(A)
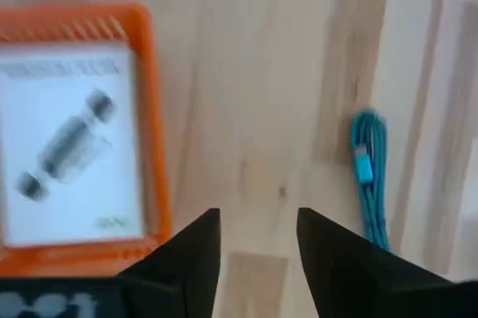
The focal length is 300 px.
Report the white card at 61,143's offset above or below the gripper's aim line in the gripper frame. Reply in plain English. Approximately 0.8 cm up.
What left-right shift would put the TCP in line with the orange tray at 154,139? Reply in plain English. Roughly 6.3 cm left for the orange tray at 154,139.
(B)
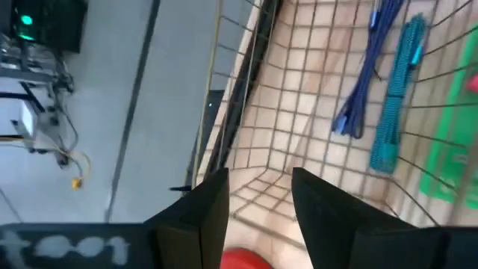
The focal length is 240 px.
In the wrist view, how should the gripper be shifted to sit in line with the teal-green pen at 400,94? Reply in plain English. Jog 16.9 cm right and 0.8 cm up.
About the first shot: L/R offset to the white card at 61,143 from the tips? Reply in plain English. Close to 11.7 cm left.
